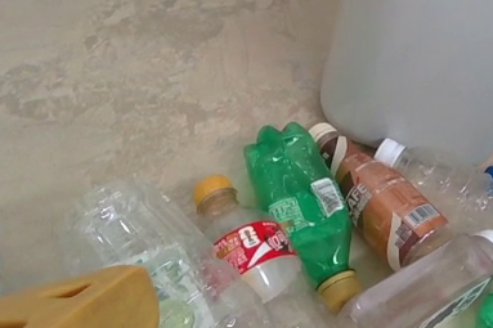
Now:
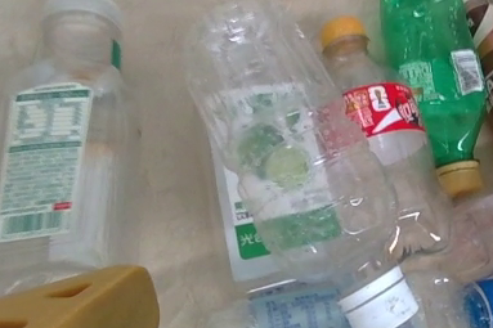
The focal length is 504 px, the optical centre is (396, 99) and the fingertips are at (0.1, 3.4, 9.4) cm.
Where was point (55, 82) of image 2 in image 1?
out of view
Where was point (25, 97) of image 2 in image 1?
out of view
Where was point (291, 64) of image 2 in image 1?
[163, 228]
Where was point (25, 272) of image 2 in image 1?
out of view
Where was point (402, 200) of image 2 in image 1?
[282, 318]
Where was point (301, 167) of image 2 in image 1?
[187, 316]
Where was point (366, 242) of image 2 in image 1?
out of view
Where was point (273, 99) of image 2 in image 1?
[151, 262]
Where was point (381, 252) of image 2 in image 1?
out of view
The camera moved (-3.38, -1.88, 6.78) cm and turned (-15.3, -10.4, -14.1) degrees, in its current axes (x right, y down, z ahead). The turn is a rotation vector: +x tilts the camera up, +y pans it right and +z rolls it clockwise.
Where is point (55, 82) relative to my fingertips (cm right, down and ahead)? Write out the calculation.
Same point in image 1: out of view, so can't triangulate
Depth by eye ≈ 23.2 cm
Right of the camera ≈ -15.9 cm
Down from the camera ≈ -0.8 cm
Offset = (right, down, depth) - fingertips = (-15.9, -0.8, 23.2) - (0.1, 3.4, 9.4) = (-16.0, -4.2, 13.8) cm
If I closed now, would that point be between the fingertips? no
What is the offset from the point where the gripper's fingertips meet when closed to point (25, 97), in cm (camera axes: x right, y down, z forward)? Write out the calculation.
Same point in image 1: out of view, so can't triangulate
Depth by eye ≈ 22.3 cm
Right of the camera ≈ -16.7 cm
Down from the camera ≈ -0.1 cm
Offset = (right, down, depth) - fingertips = (-16.7, -0.1, 22.3) - (0.1, 3.4, 9.4) = (-16.8, -3.5, 12.9) cm
If I closed now, would that point be between the fingertips? no
